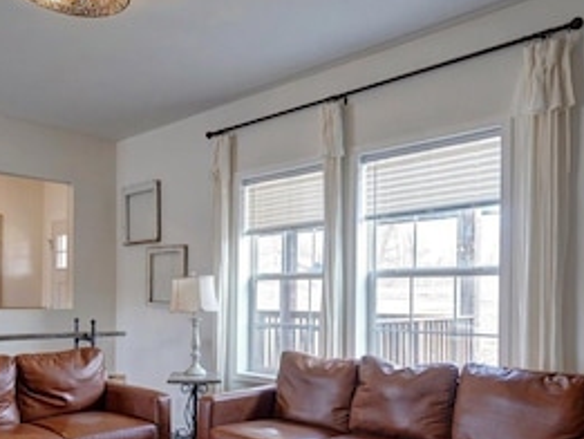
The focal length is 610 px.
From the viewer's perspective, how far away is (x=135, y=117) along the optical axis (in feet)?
18.2

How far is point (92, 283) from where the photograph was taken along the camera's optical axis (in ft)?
19.6

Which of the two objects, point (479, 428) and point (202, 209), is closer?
point (479, 428)

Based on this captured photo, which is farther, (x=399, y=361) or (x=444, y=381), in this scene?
(x=399, y=361)

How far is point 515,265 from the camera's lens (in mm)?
3455

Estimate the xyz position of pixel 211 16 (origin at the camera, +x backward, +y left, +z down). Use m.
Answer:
(-3.64, 0.49, -1.14)

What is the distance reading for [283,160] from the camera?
186 inches

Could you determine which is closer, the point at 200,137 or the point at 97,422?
the point at 97,422

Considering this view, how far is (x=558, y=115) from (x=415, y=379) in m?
1.56

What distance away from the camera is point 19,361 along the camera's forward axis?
3590 millimetres

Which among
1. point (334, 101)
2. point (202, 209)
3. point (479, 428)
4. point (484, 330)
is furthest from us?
point (202, 209)

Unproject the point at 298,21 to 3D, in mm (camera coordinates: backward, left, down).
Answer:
(-3738, -11, -1129)

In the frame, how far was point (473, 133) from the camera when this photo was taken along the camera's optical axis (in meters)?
3.76

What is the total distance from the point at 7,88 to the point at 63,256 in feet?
9.15

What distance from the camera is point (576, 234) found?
3.32m

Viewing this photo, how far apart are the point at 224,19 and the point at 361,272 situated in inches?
71.1

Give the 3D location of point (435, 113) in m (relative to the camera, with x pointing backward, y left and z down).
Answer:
(-3.91, -0.84, -0.62)

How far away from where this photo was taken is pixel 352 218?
4.24 m

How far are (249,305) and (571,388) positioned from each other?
2576 millimetres

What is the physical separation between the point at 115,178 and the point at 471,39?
3842mm

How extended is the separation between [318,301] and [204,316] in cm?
118

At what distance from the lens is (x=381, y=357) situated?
4050 millimetres

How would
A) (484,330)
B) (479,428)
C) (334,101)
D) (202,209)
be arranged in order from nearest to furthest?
(479,428) → (484,330) → (334,101) → (202,209)
